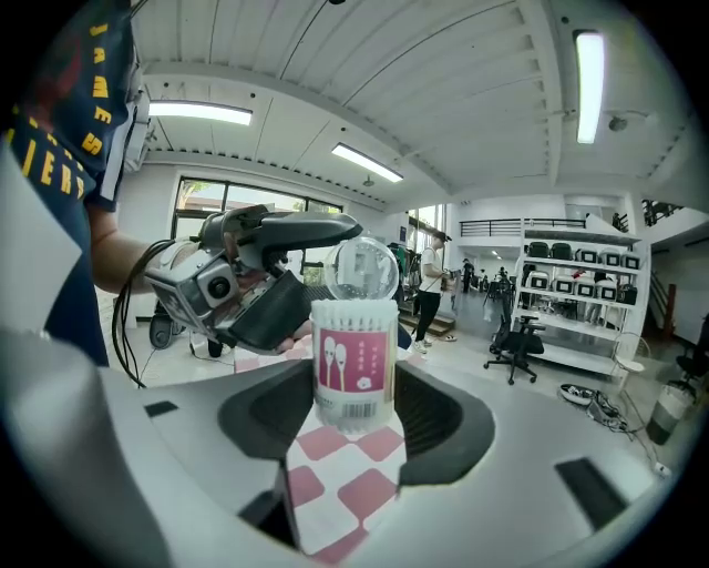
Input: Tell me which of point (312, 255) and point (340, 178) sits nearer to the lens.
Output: Of the two, point (312, 255) and point (340, 178), the one nearest the camera is point (340, 178).
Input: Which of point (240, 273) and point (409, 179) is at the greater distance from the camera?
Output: Out of point (240, 273) and point (409, 179), the one further from the camera is point (409, 179).
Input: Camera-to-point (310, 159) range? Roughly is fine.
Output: Point (310, 159) has a depth from the camera of 2.5 meters.
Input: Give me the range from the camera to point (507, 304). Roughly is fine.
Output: Point (507, 304) has a depth from the camera of 1.5 meters.
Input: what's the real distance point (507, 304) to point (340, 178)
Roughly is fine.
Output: The segment joining point (507, 304) and point (340, 178) has a length of 3.6 meters.
